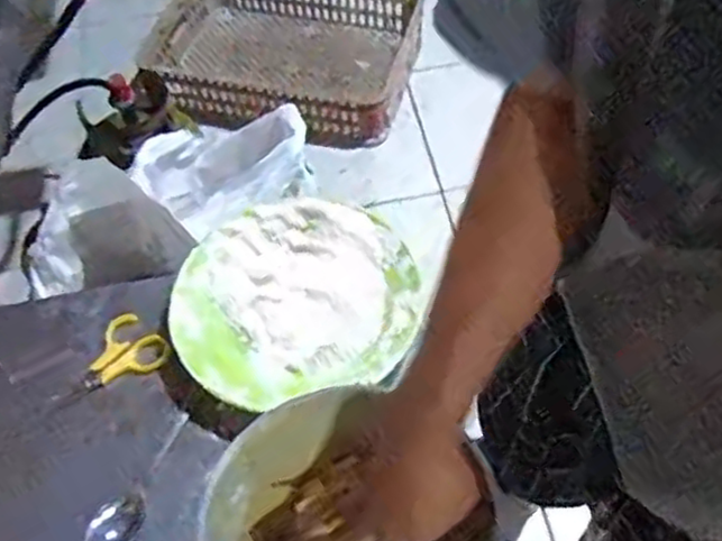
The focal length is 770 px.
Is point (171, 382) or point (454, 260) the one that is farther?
point (171, 382)

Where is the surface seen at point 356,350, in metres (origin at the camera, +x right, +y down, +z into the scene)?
(-0.004, 0.072, 0.691)

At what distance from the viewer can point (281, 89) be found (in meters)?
1.84

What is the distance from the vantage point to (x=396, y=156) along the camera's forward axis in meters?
1.76

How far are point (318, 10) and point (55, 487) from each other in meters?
1.59

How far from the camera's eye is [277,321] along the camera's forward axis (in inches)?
27.87

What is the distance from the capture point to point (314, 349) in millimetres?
691

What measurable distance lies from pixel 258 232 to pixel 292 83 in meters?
1.19

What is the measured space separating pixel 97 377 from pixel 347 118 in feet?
3.95

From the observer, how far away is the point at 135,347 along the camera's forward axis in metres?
0.71

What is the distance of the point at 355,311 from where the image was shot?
0.72 meters

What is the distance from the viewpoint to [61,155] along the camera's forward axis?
1856 mm

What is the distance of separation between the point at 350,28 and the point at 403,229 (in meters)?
0.63

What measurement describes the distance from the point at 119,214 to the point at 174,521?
17.26 inches

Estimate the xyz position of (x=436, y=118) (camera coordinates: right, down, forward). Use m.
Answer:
(0.185, -0.374, 1.889)

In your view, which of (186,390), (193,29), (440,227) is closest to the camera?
(186,390)

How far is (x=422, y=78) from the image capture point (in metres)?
1.86

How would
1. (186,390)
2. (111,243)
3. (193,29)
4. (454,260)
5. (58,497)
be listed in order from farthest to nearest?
1. (193,29)
2. (111,243)
3. (186,390)
4. (58,497)
5. (454,260)

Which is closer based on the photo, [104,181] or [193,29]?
[104,181]

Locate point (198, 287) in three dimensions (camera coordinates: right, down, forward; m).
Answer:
(-0.146, 0.016, 0.696)

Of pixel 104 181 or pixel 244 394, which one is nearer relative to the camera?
pixel 244 394

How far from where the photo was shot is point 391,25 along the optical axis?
6.422 ft

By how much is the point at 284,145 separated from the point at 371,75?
859mm
